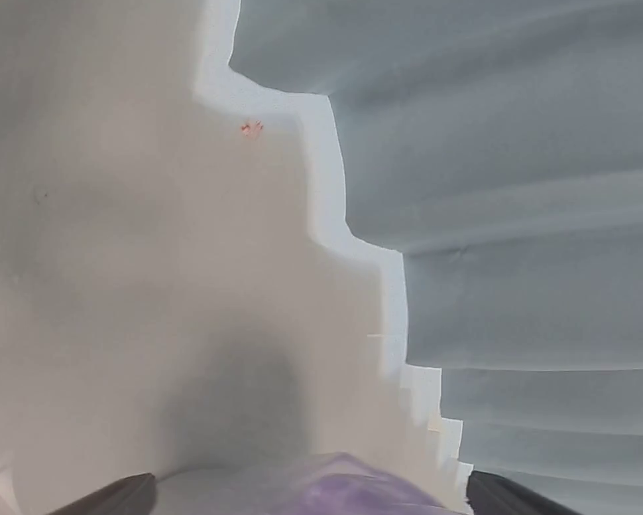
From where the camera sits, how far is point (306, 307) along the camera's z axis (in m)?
0.344

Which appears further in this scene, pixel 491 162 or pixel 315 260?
pixel 315 260

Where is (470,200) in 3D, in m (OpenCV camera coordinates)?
(0.131, -0.052, 0.295)

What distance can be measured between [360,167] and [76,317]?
0.294m

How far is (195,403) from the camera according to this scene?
233 millimetres

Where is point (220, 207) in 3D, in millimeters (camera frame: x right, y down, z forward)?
(-82, -42, 277)

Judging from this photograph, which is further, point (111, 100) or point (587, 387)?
point (587, 387)

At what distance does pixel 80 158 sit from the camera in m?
0.192

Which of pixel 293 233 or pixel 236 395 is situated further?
pixel 293 233

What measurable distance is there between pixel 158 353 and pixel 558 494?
0.883 m

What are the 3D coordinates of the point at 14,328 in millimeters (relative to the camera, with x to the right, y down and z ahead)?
(-173, 34, 149)

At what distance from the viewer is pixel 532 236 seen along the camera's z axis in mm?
374

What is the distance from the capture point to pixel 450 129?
30.7 centimetres

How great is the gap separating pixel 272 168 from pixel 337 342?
19.7 centimetres

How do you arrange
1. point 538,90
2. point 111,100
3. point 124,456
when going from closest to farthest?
point 124,456 → point 111,100 → point 538,90

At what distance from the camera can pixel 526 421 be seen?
0.443 metres

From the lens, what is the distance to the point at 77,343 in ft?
0.577

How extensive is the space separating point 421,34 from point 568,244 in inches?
10.65

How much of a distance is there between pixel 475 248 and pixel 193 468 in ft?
1.284

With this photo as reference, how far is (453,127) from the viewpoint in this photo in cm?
30.5

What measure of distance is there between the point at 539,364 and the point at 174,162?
427 millimetres

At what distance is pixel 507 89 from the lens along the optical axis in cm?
27.4

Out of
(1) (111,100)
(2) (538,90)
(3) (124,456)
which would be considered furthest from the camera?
(2) (538,90)
